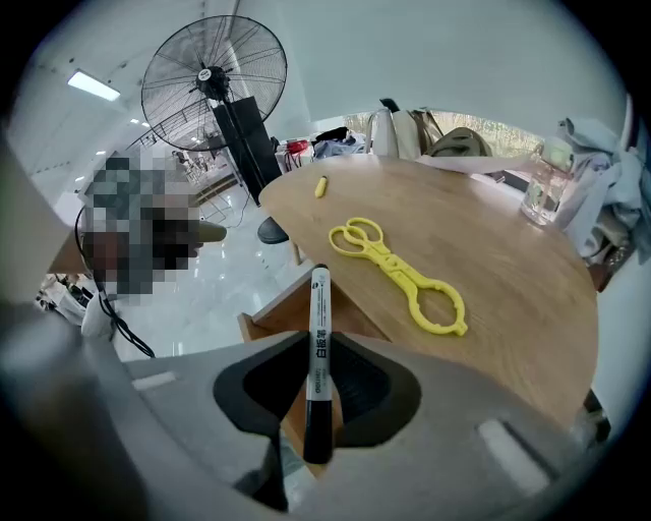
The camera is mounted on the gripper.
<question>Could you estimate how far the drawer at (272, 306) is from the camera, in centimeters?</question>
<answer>26.0</answer>
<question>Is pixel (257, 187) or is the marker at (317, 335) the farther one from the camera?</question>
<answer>pixel (257, 187)</answer>
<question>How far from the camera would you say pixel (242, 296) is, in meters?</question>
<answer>0.788</answer>
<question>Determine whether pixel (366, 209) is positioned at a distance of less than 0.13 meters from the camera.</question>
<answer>no</answer>
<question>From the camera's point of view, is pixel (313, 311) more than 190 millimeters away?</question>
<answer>no</answer>
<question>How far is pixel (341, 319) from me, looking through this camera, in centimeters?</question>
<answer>27.0</answer>
